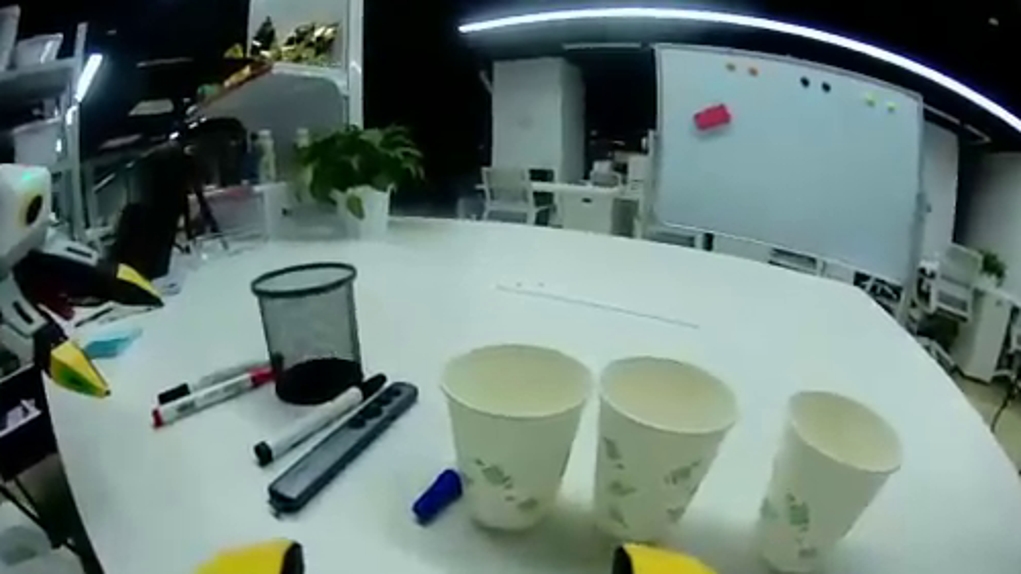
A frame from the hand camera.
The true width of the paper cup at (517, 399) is 59 mm.
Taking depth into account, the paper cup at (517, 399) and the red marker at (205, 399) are 266 mm apart.
